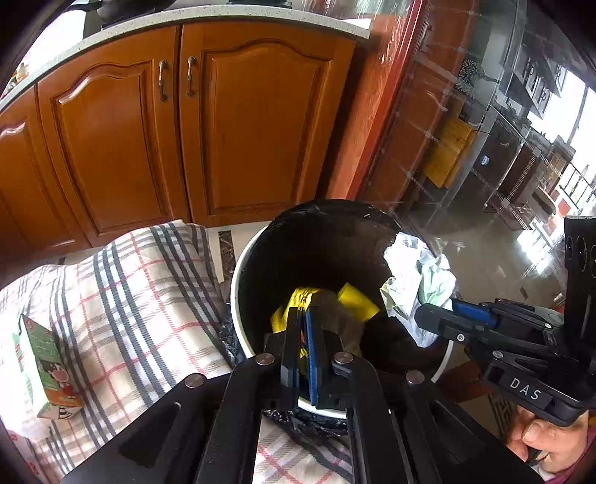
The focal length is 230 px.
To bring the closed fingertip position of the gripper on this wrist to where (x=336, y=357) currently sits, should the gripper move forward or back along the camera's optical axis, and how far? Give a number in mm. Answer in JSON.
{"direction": "back", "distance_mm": 52}

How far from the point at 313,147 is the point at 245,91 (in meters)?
0.27

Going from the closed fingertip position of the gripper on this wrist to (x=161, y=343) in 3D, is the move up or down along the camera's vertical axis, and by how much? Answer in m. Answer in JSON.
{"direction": "down", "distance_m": 0.035}

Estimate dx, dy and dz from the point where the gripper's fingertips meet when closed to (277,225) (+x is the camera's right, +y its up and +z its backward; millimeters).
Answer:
(-22, 60, -76)

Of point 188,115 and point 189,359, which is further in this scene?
point 188,115

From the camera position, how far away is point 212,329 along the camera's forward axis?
18.5cm

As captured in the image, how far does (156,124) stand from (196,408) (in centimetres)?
60.2

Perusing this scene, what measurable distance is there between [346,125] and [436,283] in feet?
2.06

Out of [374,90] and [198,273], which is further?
[374,90]

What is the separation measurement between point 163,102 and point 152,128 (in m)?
0.07

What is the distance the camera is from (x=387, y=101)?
1.443 feet

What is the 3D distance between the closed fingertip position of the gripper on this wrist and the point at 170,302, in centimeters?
12.2

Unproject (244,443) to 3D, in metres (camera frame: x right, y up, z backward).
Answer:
(-0.014, -0.046, -0.041)

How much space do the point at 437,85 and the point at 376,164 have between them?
28.0 centimetres

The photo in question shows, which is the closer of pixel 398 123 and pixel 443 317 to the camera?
pixel 443 317

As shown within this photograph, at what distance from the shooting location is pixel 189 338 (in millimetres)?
159

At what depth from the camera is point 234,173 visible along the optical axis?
2.040 ft

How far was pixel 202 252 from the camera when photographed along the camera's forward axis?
278 mm

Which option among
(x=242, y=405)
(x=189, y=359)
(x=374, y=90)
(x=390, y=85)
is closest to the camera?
(x=242, y=405)

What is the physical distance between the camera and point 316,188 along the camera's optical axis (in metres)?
0.78

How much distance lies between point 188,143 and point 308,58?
0.37 metres

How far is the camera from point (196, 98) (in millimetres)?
407

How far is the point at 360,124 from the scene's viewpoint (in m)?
0.58

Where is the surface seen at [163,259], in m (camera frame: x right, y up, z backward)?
(-0.143, -0.006, -0.208)

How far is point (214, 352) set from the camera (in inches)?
6.53

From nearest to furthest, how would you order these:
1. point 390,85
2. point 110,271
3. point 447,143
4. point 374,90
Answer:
point 110,271 → point 447,143 → point 390,85 → point 374,90

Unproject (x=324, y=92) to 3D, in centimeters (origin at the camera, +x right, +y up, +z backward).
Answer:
(5.8, 42.4, -49.7)
